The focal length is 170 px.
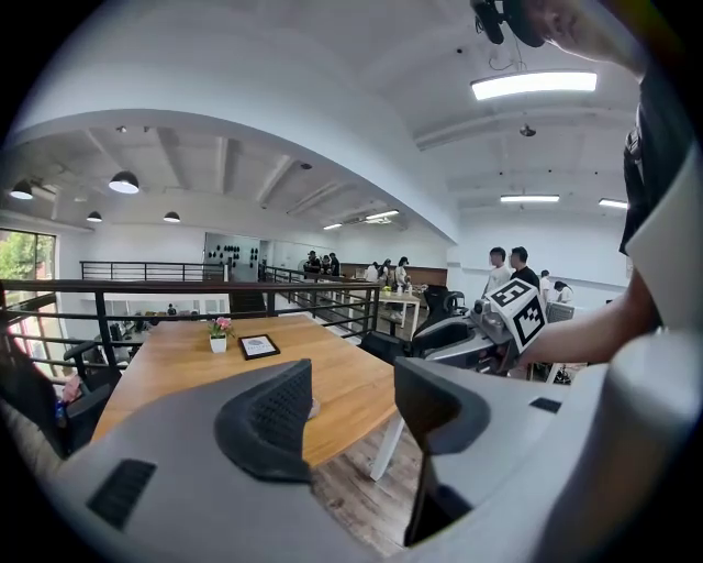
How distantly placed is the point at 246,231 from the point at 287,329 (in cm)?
550.8

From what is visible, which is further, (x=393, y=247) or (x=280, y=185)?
(x=393, y=247)

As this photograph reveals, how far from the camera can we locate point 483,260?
3637 mm

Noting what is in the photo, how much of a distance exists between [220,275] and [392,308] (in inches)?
221.98

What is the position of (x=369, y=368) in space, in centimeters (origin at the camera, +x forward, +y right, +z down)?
(63.1, 7.5, 36.8)

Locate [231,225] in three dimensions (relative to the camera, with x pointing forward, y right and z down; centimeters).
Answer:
(467.8, -398.6, -177.2)

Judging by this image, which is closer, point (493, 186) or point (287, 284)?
point (287, 284)

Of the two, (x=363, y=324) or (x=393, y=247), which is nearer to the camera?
(x=363, y=324)

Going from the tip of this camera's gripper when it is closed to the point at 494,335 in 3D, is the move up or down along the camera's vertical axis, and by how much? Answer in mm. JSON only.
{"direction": "down", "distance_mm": 23}

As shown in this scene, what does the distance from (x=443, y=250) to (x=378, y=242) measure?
211.3 centimetres

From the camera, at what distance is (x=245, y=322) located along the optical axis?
36.13 inches

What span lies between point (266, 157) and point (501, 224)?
6.004 meters

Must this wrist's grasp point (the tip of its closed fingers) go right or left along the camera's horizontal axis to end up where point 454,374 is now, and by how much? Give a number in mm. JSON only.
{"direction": "right", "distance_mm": 35}

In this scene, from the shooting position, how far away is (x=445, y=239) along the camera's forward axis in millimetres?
3687

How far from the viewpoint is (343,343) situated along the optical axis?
85.3cm

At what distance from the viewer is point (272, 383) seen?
0.066m

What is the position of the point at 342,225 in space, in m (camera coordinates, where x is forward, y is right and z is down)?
(6.169, -0.352, -2.041)

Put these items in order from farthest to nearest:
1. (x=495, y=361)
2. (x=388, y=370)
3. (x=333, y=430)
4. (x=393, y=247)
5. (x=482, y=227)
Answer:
(x=393, y=247) > (x=482, y=227) > (x=388, y=370) > (x=333, y=430) > (x=495, y=361)

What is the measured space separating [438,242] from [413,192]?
2.675 m

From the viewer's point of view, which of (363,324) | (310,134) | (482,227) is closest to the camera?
(310,134)

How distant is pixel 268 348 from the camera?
672mm

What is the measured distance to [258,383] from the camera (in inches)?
2.45

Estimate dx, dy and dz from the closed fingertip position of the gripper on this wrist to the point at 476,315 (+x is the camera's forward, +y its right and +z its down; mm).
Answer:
(119, 194, 5)

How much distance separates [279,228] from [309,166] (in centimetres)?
351.7

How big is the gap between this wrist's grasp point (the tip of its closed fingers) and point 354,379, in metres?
0.541

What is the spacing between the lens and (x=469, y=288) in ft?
12.851

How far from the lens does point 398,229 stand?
17.109 feet
